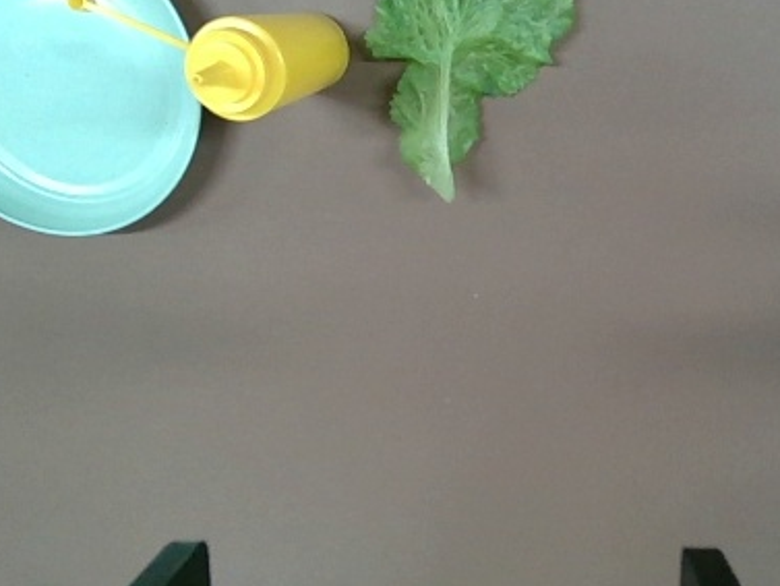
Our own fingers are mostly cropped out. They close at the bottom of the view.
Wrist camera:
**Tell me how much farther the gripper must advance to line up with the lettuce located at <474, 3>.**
It's 33.3 centimetres.

